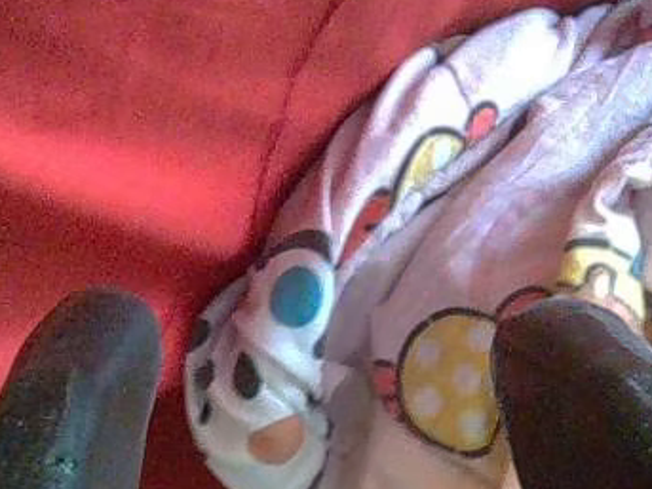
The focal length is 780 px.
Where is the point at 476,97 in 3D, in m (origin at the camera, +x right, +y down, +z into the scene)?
(0.076, -0.075, 0.402)

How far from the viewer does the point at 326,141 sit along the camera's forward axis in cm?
37.5

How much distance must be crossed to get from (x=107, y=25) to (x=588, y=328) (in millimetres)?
133

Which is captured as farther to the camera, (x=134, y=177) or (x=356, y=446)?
(x=356, y=446)

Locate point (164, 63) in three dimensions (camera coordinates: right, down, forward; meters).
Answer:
(-0.044, -0.049, 0.207)

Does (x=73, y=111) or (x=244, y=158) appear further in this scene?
(x=244, y=158)

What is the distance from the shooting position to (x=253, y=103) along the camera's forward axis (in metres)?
0.275

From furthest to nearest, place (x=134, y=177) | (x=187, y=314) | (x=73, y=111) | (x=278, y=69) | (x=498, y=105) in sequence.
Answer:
(x=498, y=105), (x=187, y=314), (x=278, y=69), (x=134, y=177), (x=73, y=111)

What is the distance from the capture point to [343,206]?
35.6 cm

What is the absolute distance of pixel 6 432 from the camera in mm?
65

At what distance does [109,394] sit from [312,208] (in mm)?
284

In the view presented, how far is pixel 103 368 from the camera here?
0.078m

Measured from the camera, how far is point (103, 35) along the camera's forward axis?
0.586 feet

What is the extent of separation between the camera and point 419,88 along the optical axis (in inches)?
15.45

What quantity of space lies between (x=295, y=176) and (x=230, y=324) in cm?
7.7

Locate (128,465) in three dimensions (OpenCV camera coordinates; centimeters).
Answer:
(-2.2, 2.4, 8.1)

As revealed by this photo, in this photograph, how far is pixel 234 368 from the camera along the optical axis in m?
0.345

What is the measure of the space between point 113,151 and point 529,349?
14.9 cm

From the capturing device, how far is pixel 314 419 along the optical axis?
1.212 ft

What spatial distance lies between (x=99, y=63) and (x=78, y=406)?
0.435ft

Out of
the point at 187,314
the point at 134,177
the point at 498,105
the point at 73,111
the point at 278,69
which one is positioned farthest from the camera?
the point at 498,105

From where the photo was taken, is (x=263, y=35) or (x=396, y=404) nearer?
(x=263, y=35)

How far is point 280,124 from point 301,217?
0.186ft
